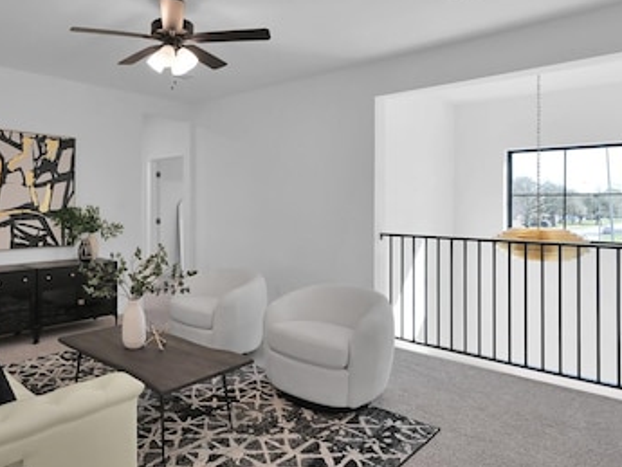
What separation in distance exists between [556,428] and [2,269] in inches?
171

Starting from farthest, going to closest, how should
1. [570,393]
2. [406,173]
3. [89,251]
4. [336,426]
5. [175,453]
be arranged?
[406,173], [89,251], [570,393], [336,426], [175,453]

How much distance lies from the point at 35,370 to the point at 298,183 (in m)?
3.15

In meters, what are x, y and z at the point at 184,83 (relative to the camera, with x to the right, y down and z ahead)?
(-1.42, -1.68, 5.29)

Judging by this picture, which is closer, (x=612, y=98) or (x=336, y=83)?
(x=336, y=83)

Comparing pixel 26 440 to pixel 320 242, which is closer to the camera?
pixel 26 440

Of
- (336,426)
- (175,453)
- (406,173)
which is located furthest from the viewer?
(406,173)

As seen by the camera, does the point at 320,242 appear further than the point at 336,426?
Yes

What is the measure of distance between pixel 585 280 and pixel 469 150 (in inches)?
83.2

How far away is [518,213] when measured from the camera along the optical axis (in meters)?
7.27

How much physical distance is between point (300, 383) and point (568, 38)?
308 cm

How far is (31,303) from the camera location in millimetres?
4251

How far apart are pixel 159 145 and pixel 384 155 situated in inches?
146

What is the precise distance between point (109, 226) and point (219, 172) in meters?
1.58

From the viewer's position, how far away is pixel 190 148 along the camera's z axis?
6250 millimetres

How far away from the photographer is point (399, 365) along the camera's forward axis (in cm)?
437

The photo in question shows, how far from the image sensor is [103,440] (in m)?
1.55

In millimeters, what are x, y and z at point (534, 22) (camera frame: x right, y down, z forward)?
(1593, -1571, 3977)

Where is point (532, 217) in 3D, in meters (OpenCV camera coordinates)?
(2.79, -0.25, 7.22)

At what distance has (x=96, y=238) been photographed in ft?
16.2

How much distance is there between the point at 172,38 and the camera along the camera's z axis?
2899 millimetres

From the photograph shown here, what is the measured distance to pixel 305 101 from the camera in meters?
5.30

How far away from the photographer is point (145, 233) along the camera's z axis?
5871mm
